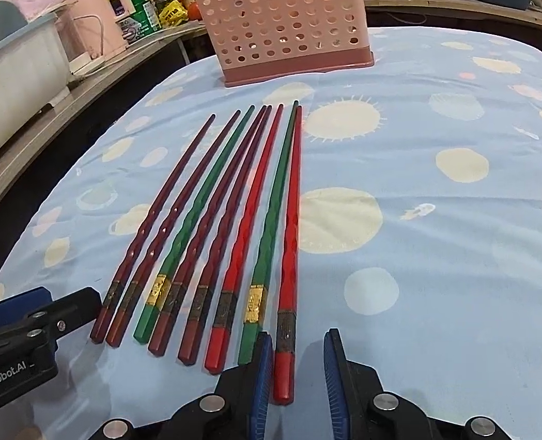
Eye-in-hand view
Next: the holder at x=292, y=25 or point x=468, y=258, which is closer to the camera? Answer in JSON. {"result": "point x=468, y=258"}
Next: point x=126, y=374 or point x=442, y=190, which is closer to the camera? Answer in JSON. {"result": "point x=126, y=374"}
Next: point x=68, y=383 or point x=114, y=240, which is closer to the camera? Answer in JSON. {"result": "point x=68, y=383"}
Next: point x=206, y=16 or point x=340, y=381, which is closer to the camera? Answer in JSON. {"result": "point x=340, y=381"}
